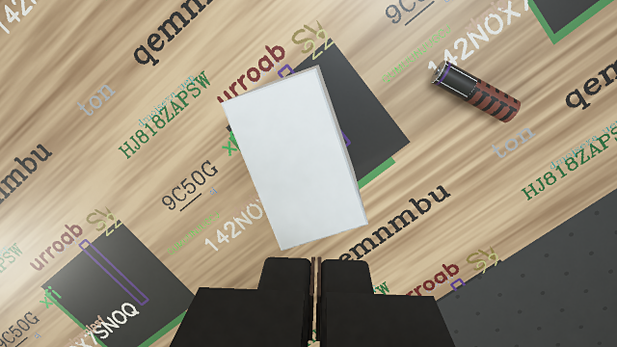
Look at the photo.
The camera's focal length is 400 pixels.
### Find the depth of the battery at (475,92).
22.0 centimetres.

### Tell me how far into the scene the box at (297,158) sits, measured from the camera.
15.7 centimetres.

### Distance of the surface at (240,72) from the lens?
23.5 centimetres.

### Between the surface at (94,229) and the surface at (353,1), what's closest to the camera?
The surface at (353,1).

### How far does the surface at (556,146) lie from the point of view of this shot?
24.1 centimetres.

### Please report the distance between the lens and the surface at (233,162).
25.1 centimetres.

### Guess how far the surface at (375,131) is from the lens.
24.2 centimetres.

